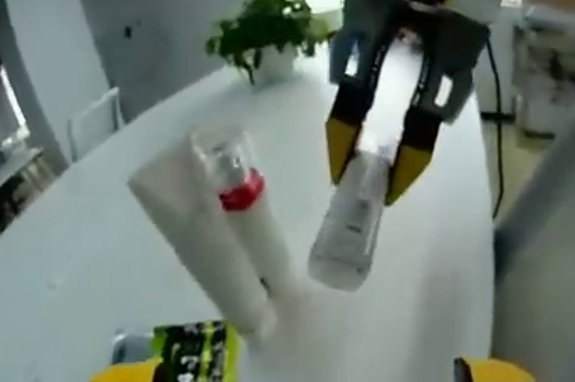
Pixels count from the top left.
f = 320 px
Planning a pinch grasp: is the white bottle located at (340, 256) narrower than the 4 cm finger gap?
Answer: Yes.
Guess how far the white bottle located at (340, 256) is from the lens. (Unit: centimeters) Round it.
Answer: Somewhere near 15 cm.
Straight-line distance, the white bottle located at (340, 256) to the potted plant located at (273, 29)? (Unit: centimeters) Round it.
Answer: About 91 cm, straight-line.
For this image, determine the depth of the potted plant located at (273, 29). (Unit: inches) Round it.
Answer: The potted plant located at (273, 29) sits about 33 in away.
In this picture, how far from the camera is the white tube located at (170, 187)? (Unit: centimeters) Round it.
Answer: 17 cm, roughly.
